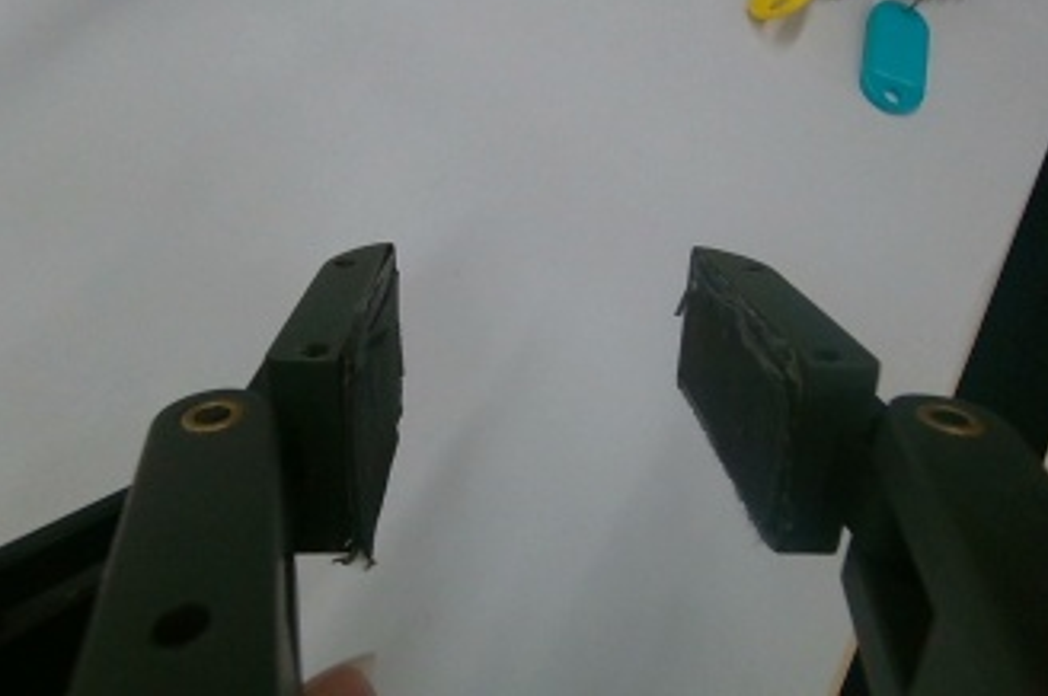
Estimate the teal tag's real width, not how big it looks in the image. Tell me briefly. Roughly 21 mm.
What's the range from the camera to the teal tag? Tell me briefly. Around 235 mm.
